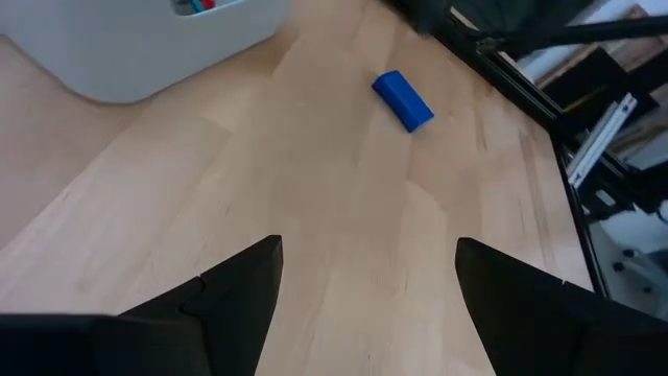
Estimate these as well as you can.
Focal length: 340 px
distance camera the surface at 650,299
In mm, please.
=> 2596 mm
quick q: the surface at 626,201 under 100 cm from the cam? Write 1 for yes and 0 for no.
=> 1
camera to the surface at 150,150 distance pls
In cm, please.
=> 18.5 cm
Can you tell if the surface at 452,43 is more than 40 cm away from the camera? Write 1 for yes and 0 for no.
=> 1
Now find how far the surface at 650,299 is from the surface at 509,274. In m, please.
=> 3.568 m
